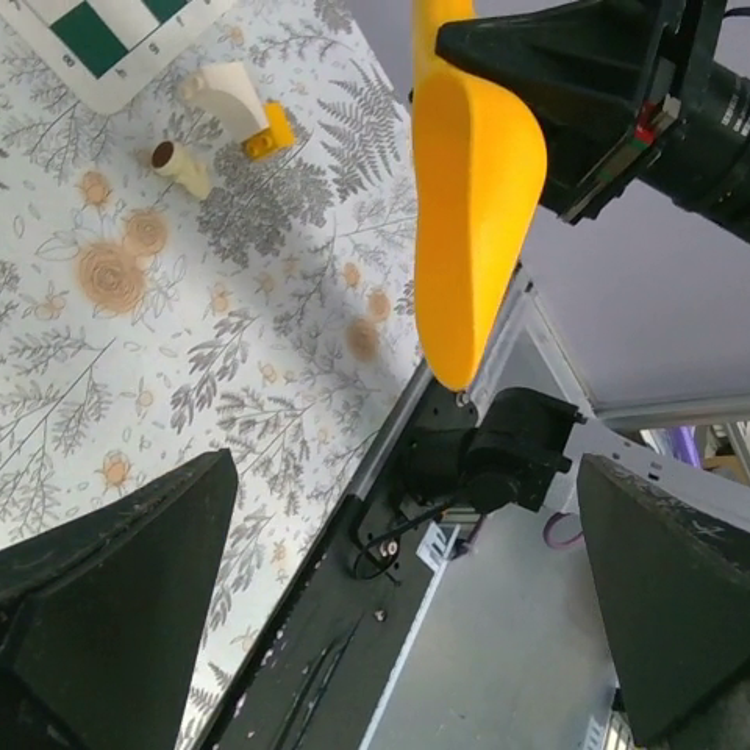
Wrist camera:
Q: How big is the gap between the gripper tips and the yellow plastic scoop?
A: Distance is 12.8 cm.
